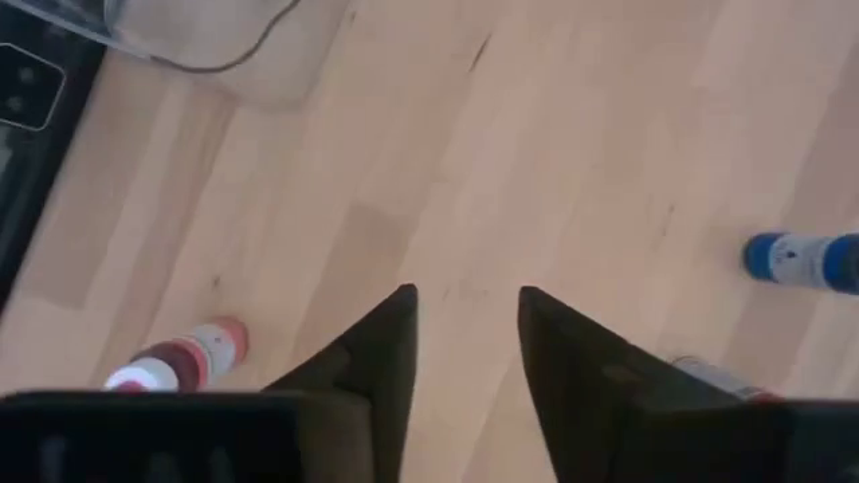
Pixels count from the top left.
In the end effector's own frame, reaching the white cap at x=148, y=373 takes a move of 142 mm left, 74 mm down and 71 mm forward.
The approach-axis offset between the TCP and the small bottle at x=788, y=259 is 156 mm.
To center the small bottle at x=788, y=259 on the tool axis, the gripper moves 217 mm right and 53 mm down.
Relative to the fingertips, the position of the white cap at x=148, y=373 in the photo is lower.
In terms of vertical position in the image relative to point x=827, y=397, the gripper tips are further up.
